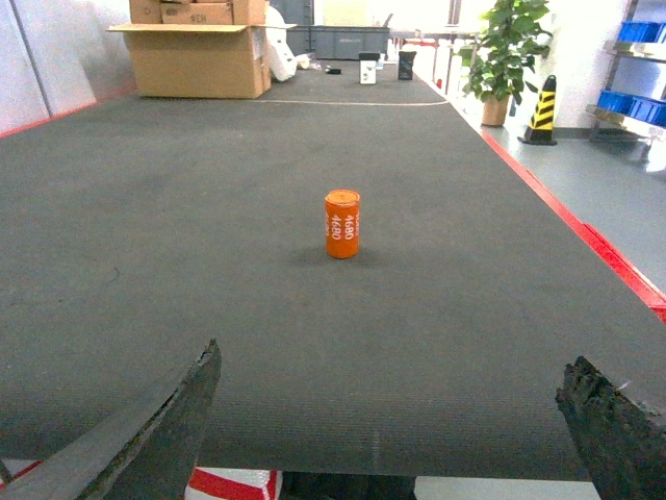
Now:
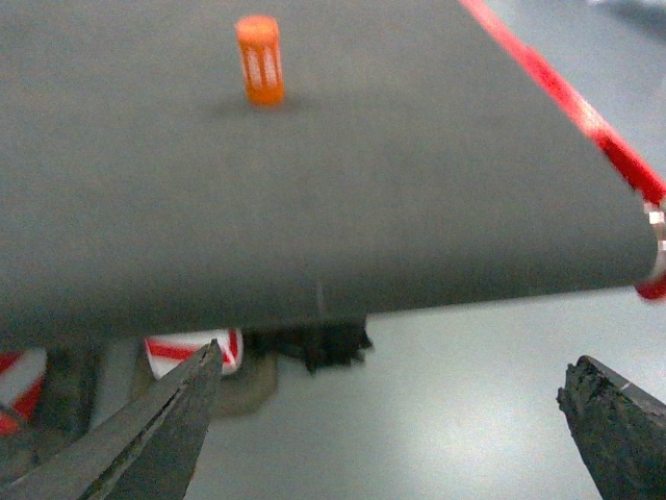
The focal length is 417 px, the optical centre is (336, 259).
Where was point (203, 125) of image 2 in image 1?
[285, 269]
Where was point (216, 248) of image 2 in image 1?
[283, 384]
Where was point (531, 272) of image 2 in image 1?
hidden
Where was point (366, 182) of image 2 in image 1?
[428, 336]
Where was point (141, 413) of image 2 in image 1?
on the gripper
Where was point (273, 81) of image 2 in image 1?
[350, 237]
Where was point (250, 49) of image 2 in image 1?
[334, 212]
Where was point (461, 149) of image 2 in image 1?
[521, 313]
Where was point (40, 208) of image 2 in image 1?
[139, 328]
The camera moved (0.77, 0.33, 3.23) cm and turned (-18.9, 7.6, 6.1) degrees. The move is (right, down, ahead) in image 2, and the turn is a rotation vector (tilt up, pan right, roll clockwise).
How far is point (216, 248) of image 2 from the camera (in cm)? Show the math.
In image 1: (283, 384)
Lens distortion: small
With the camera's turn undone = (283, 384) rotated by (18.9, -7.6, -6.1) degrees = (235, 252)
Shift in x = 235 - 216 = 19 px
Pixels from centre = 235 - 336 = -101 px
Depth = (focal length * move right - pixels from centre * move ahead) / shift = (417 * 0.77 - (-101) * 3.23) / 19 = (321.09 - (-326.23)) / 19 = 647.32 / 19 = 34.1 cm
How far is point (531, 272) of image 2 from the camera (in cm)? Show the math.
In image 1: hidden, so can't triangulate
Depth ≈ 36.7 cm
